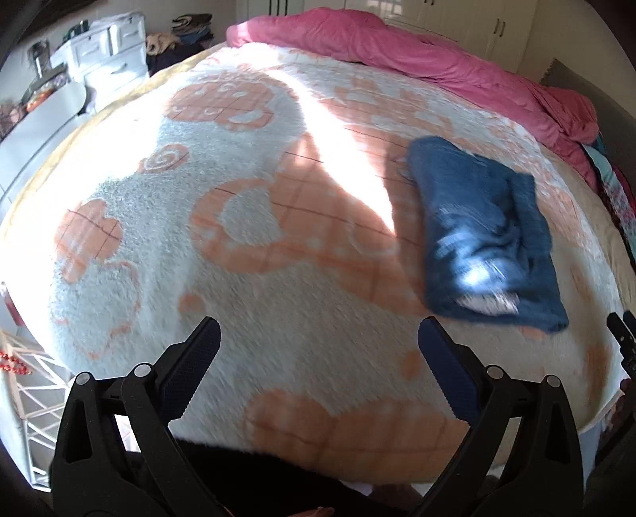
- How far off is the point at 219,234 from whoever took this picture?
- approximately 173 mm
- Work out how far the point at 348,246 is from the camera's viewpoint.
- approximately 182 mm
- I want to know how far the point at 318,397 is from the camera.
- approximately 126 mm
- Am I right that the point at 241,157 is closer to the camera than the point at 137,278, or not?
- no
- Identify whichever of the point at 395,238 and the folded pants at 487,239 lies farther from the camera.
- the point at 395,238
- Depth reading at the point at 254,255?
- approximately 169 mm
- How far back from the lens is the blanket at 278,247?
- approximately 175 mm
- How far is the folded pants at 487,239 away from the point at 137,278?
- approximately 262 mm
